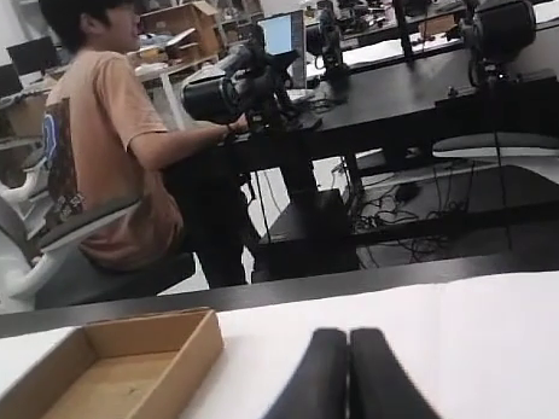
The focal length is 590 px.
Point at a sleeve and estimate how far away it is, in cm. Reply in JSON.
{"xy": [127, 106], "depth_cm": 153.6}
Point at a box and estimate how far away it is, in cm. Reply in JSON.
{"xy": [93, 409], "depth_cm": 51.0}
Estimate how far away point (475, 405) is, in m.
0.412
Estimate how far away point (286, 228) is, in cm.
188.2
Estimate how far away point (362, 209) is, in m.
2.760
